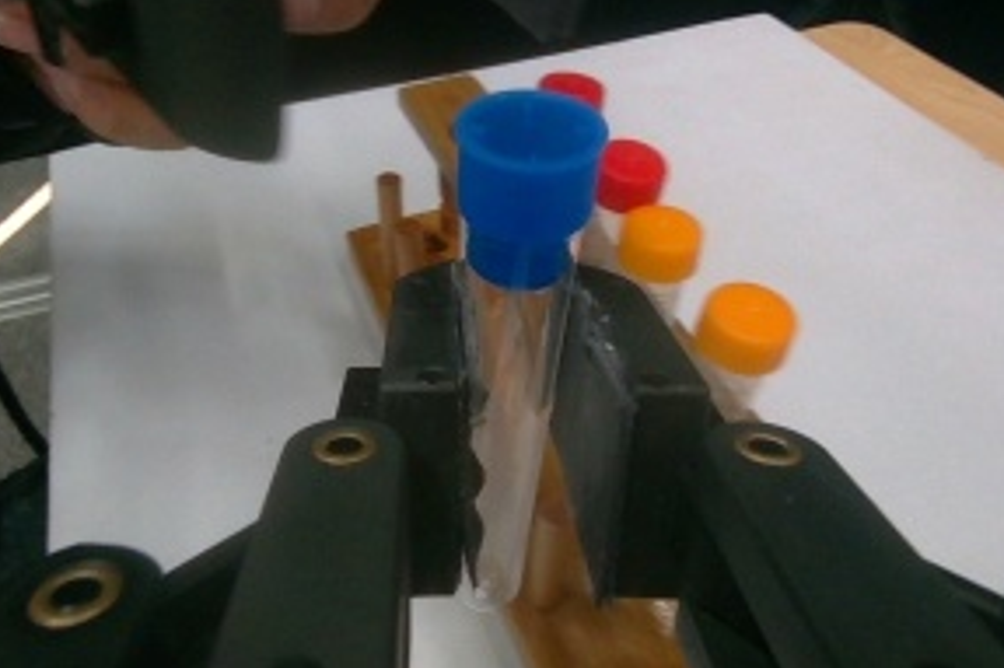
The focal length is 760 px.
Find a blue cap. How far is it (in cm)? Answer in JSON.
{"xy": [529, 187], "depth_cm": 6.5}
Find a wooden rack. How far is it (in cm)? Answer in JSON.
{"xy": [418, 110], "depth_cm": 31.8}
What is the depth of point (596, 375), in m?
0.08
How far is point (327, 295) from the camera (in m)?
0.36
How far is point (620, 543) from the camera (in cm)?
7.7
